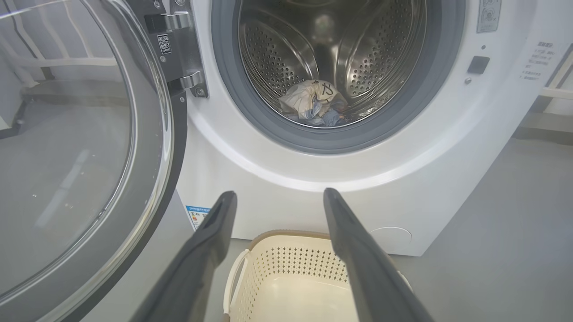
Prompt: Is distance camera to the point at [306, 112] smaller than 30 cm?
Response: No.

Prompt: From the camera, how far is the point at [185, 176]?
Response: Around 42.8 cm.

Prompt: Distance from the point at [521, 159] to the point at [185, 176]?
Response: Around 130.0 cm.

